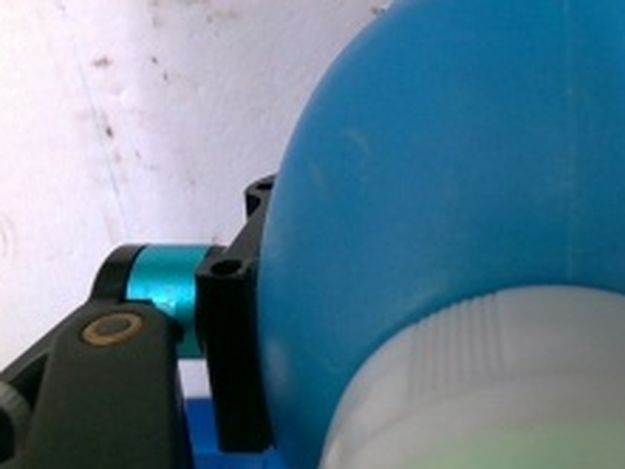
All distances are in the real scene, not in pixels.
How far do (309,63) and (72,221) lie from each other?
0.14 meters

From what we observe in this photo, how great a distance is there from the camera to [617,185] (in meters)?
0.07

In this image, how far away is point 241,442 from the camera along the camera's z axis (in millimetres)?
94

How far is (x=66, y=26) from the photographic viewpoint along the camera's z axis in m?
0.28

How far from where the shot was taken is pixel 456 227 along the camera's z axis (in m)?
0.07

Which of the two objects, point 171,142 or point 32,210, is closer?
point 171,142

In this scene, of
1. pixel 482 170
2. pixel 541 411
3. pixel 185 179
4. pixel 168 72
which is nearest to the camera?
pixel 541 411

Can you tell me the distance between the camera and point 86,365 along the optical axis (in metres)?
0.07

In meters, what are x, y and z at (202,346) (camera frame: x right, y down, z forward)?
(-0.015, 0.016, 0.091)

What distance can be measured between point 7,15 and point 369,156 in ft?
0.88

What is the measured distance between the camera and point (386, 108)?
0.240ft

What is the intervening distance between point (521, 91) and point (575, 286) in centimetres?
2.3

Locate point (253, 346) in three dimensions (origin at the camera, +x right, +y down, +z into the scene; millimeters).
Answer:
(-8, 16, 90)

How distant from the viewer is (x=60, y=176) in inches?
12.48

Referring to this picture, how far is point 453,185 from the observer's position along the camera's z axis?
0.07 meters

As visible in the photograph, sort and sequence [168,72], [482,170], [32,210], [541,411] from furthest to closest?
1. [32,210]
2. [168,72]
3. [482,170]
4. [541,411]

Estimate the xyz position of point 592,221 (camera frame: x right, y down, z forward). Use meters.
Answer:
(0.032, -0.001, 0.065)

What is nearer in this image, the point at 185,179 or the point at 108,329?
the point at 108,329

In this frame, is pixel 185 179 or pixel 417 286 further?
pixel 185 179

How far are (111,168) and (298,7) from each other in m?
0.12

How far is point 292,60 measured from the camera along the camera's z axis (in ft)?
0.90

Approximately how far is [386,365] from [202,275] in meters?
0.03

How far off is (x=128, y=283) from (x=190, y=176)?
0.22m
